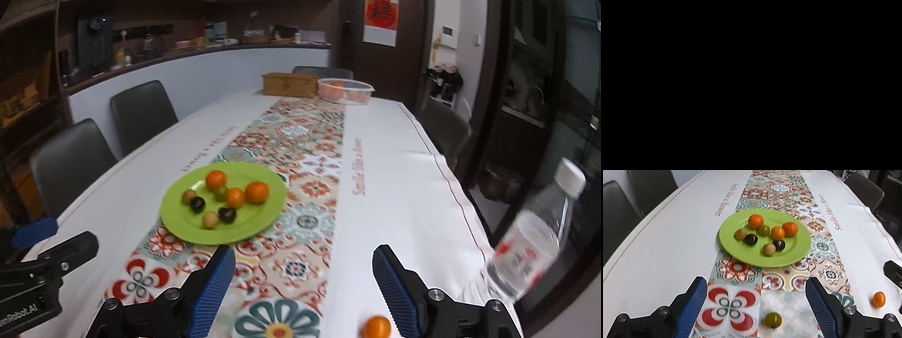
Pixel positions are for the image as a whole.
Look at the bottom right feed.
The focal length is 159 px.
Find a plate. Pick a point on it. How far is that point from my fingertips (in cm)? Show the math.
Where the fingertips would meet: pixel (755, 278), depth ≈ 13.1 cm
Plate: pixel (737, 253), depth ≈ 31.7 cm
Ahead = object depth - fingertip depth = 31.7 - 13.1 = 18.6 cm
Right of the fingertips ≈ -3.7 cm
Down from the fingertips ≈ -0.2 cm
Distance = √(ahead² + right² + down²) = √(18.6² + (-3.7)² + (-0.2)²) = 19.0 cm
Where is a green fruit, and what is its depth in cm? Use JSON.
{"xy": [772, 320], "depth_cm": 20.7}
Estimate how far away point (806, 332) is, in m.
0.21
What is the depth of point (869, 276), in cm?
30.0
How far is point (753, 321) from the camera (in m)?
0.22
